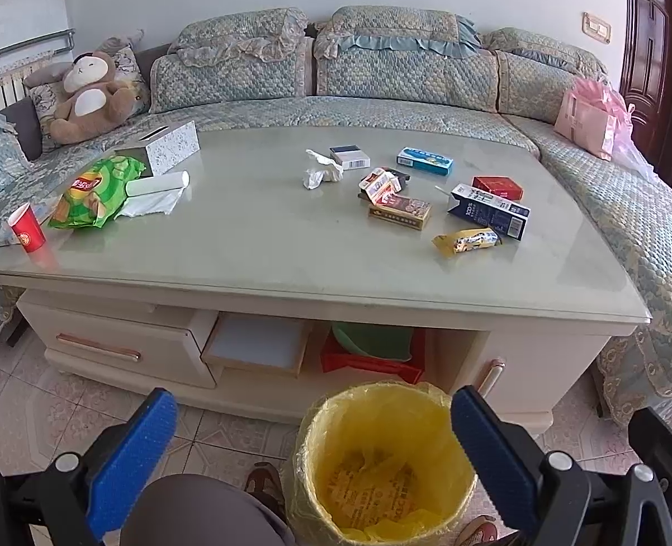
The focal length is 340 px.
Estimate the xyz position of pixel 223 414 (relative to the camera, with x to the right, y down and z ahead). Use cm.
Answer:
(-26.7, 33.8, 73.8)

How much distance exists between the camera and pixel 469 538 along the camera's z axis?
1.554 ft

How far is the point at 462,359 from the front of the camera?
542mm

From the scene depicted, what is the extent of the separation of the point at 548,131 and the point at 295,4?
4.978 ft

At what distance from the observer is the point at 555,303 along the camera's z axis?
1.254 ft

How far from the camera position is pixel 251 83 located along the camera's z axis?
152.2 cm

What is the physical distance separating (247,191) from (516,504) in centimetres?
61.3

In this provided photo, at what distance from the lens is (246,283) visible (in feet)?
1.35

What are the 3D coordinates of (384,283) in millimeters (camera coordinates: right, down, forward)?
(59, 13, 410)

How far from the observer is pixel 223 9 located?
155.4cm

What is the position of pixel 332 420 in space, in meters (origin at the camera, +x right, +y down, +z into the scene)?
(-0.003, 0.225, 0.489)

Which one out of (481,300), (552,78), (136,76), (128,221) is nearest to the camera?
(481,300)

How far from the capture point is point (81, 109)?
128.3 centimetres

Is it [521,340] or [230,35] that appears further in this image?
[230,35]

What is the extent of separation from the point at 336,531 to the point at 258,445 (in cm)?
40.7

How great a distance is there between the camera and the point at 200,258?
452 millimetres

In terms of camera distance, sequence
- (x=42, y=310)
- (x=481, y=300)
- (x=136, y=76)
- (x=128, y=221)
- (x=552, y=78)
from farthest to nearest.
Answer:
(x=136, y=76) → (x=552, y=78) → (x=42, y=310) → (x=128, y=221) → (x=481, y=300)

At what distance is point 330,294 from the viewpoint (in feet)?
1.31

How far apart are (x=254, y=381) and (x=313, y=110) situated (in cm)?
107.7

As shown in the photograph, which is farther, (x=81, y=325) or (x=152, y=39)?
(x=152, y=39)

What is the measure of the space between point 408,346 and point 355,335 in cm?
12.0

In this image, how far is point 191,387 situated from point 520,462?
74.1cm

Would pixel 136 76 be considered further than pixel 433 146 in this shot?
Yes
